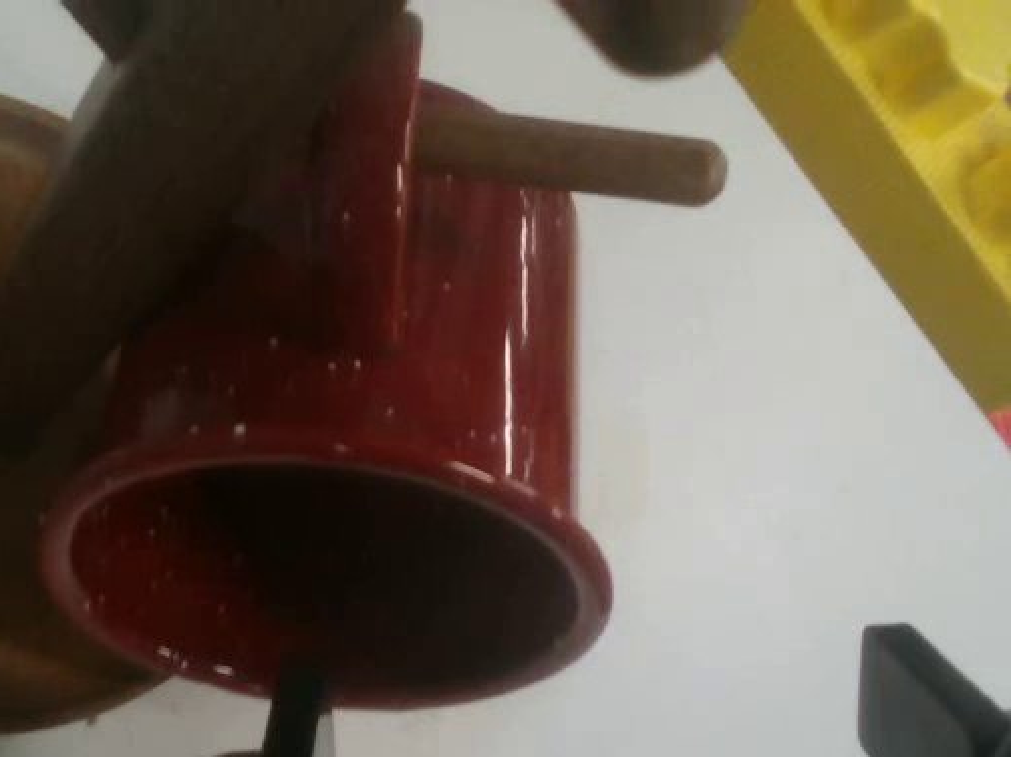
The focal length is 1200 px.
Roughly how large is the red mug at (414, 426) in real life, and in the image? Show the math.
Physical span ≈ 11.6 cm
Endpoints: (200, 678), (575, 238)
Apparent span = sqrt((575 - 200)^2 + (678 - 238)^2) = 578 px
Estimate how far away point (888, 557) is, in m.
0.43
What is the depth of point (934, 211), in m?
0.72
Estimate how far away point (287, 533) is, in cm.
27.2
